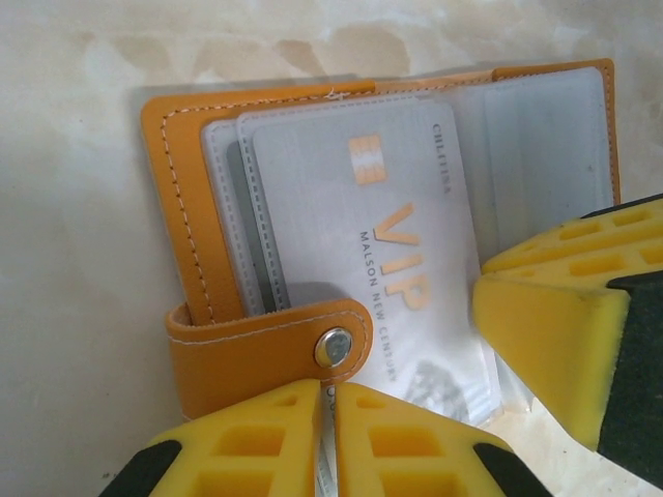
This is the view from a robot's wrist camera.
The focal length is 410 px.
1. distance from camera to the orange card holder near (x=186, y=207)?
8.5 centimeters
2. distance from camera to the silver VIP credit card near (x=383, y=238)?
9.9 centimeters
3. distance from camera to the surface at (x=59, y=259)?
7.9 centimeters
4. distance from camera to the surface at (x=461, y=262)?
10.9 centimeters
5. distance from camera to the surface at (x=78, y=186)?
8.0 centimeters
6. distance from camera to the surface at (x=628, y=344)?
7.5 centimeters
